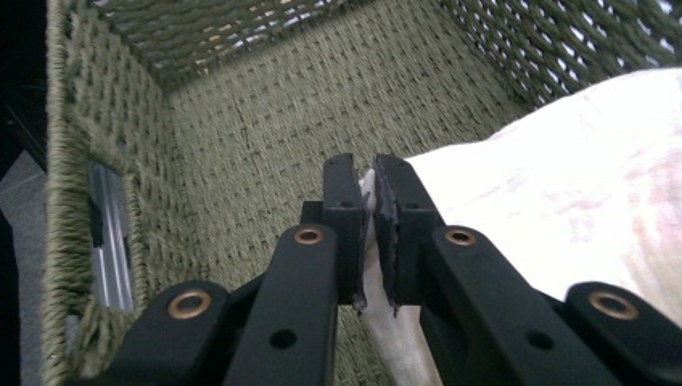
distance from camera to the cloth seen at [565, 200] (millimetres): 113
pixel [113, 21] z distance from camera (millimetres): 258
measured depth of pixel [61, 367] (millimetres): 114
